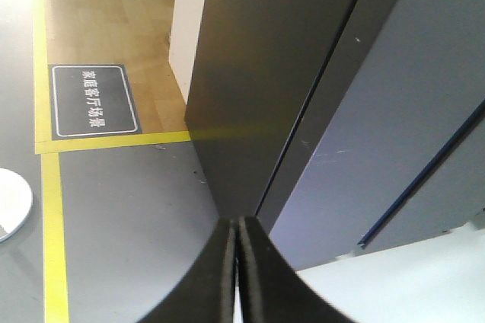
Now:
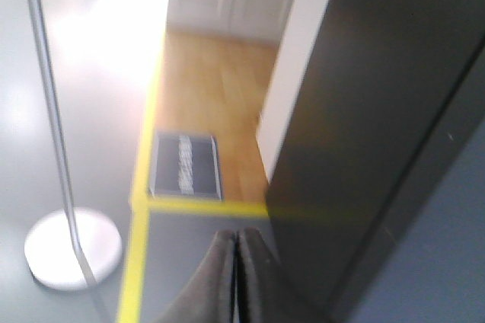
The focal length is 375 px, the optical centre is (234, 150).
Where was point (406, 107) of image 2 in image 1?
[313, 12]
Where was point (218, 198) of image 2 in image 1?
[135, 129]
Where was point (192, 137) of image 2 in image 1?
[96, 68]
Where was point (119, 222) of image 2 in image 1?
[26, 170]
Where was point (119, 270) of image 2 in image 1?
[36, 221]
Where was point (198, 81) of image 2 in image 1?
[92, 1]
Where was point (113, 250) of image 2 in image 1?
[23, 201]
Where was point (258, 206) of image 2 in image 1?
[179, 131]
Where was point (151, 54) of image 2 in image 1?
out of view
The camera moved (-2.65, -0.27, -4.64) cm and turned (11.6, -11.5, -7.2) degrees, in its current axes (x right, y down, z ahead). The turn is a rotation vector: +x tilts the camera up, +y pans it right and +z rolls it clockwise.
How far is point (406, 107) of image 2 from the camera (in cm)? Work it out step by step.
Same point in image 1: (313, 12)
Lens distortion: small
With the camera's turn undone = (313, 12) rotated by (-11.6, 11.5, 7.2) degrees = (403, 103)
Parallax in y = 103 - 107 = -4 px, too small to triangulate
Estimated depth: about 70.3 cm
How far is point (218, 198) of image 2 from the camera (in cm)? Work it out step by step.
Same point in image 1: (135, 129)
Lens distortion: small
With the camera's turn undone = (135, 129) rotated by (-11.6, 11.5, 7.2) degrees = (211, 198)
Parallax in x = 211 - 218 = -7 px, too small to triangulate
Estimated depth: about 154.6 cm
